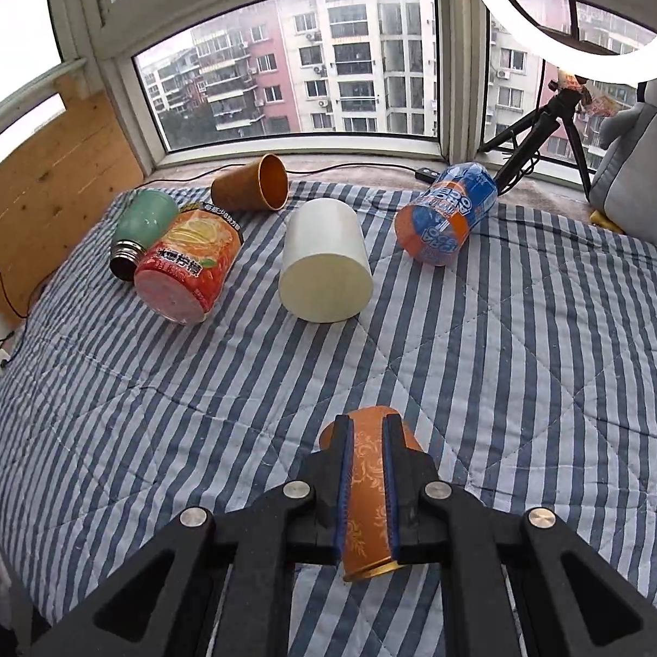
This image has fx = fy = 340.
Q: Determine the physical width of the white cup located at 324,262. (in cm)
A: 6 centimetres
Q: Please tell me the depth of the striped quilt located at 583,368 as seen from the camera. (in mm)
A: 230 millimetres
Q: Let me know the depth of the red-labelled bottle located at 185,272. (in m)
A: 0.24 metres
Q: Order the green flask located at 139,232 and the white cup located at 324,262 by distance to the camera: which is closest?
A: the white cup
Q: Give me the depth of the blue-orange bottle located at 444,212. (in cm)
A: 26 centimetres
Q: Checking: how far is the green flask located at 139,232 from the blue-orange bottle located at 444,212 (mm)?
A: 345 millimetres
